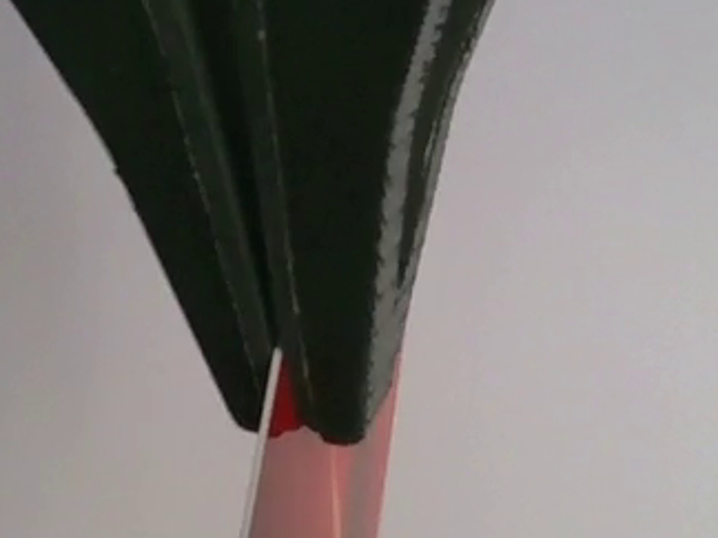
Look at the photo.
the surface at 204,454 depth estimate - 47.1 cm.
the surface at 264,408 compared to the surface at 552,288, nearer - The surface at 264,408.
the surface at 304,255 vs the surface at 453,379 farther - The surface at 453,379.
straight-line distance the surface at 27,450 to the surface at 590,5 - 36.0 cm.
the surface at 590,5 distance from viewpoint - 48.7 cm.
the surface at 27,450 observed depth - 47.8 cm.
